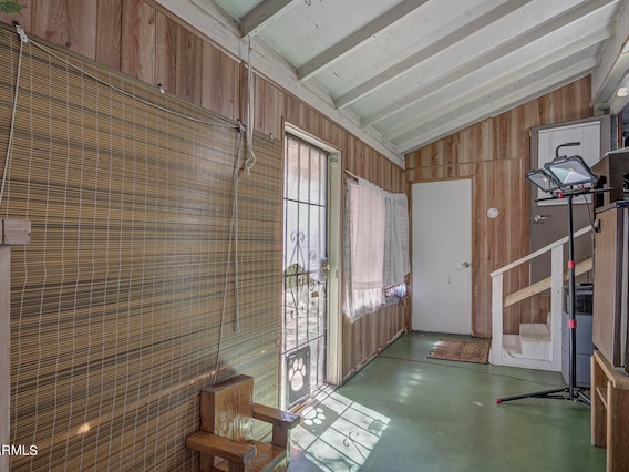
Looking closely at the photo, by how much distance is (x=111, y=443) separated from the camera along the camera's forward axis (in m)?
1.27

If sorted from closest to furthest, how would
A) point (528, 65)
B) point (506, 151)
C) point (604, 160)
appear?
point (604, 160)
point (528, 65)
point (506, 151)

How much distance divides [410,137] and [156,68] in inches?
144

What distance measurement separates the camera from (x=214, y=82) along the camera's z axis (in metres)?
1.75

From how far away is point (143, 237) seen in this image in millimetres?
1379

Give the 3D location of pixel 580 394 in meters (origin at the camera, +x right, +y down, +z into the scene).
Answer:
(1.96, 1.17, 2.74)

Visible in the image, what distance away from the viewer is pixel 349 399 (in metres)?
2.91

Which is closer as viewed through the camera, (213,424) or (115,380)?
(115,380)

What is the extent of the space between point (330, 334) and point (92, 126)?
95.1 inches

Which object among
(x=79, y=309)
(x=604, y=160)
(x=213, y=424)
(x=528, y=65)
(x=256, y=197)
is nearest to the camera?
(x=79, y=309)

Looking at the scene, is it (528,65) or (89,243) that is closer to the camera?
(89,243)

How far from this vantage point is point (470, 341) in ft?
15.1

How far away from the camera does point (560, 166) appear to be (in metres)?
2.44

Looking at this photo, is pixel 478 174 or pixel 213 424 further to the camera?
pixel 478 174

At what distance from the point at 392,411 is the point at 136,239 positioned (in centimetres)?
222

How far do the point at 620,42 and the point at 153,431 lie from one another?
14.0ft

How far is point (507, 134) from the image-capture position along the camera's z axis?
4.70 meters

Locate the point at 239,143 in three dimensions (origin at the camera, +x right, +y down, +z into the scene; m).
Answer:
(-0.38, -0.47, 1.89)

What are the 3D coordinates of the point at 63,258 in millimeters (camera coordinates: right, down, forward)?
(-769, 70, 1126)

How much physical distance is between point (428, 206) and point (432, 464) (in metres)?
3.63

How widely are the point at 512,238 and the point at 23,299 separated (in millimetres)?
4887

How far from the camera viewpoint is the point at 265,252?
2117 millimetres

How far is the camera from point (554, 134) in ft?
14.4
